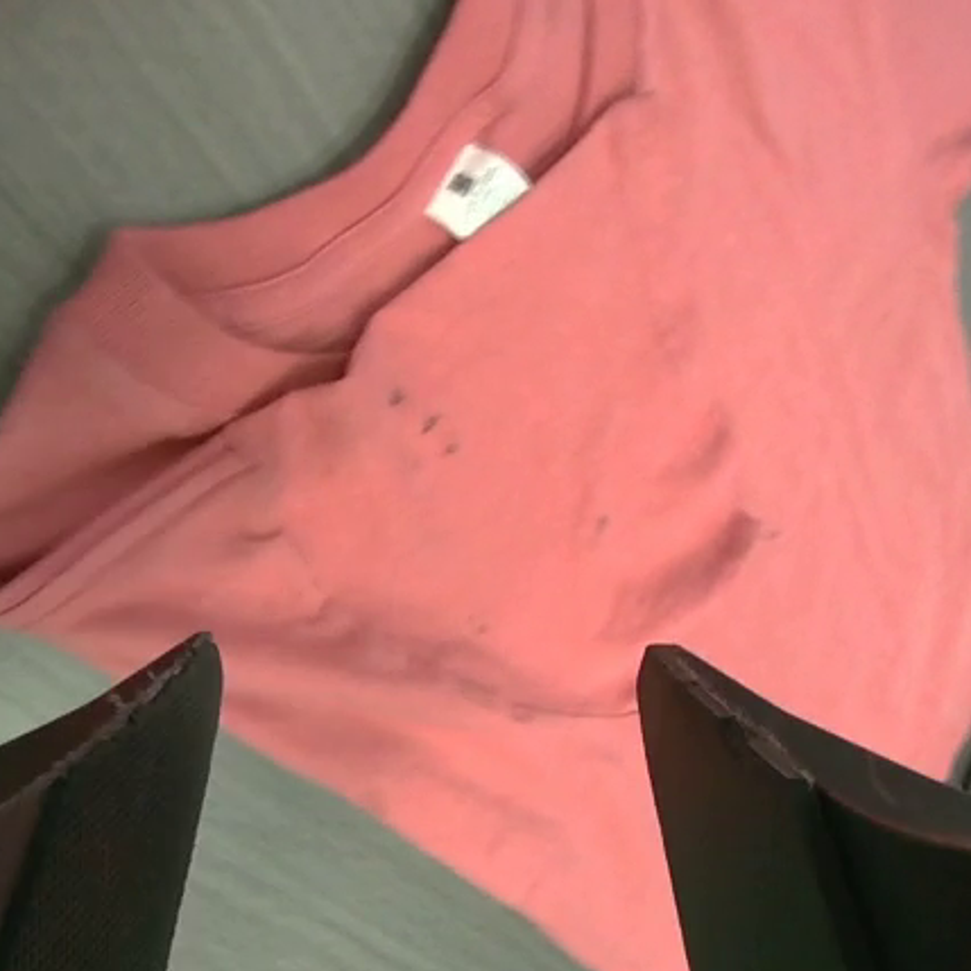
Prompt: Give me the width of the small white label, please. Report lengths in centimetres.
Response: That'd be about 1.8 cm.

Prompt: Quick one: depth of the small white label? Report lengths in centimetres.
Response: Roughly 24.7 cm.

